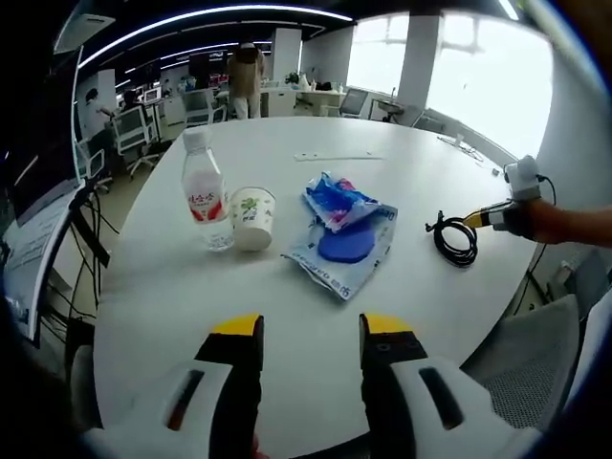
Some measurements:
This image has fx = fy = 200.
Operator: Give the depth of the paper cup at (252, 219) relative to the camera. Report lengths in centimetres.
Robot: About 25.8 centimetres.
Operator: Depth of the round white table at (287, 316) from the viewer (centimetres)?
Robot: About 22.0 centimetres.
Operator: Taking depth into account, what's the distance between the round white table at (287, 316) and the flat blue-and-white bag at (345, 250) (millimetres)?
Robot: About 127 millimetres.
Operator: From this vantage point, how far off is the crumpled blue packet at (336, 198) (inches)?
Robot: About 13.5 inches.
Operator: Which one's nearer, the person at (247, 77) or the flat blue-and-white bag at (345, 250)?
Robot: The flat blue-and-white bag.
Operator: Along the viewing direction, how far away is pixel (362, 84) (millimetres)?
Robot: About 3302 millimetres.
